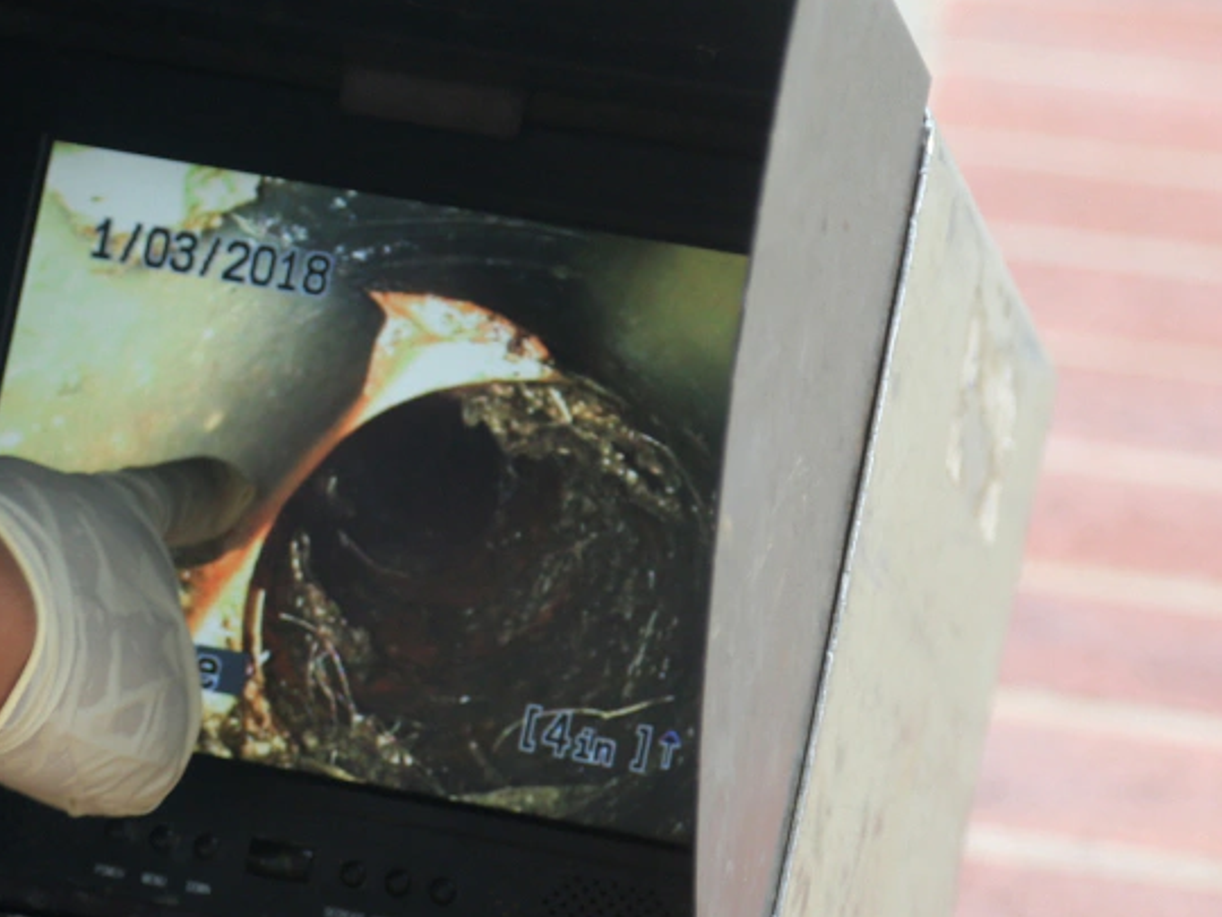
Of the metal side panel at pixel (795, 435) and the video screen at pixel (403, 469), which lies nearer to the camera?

The metal side panel

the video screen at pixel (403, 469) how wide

19.2 cm

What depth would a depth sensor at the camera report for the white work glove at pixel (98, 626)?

104.6 cm

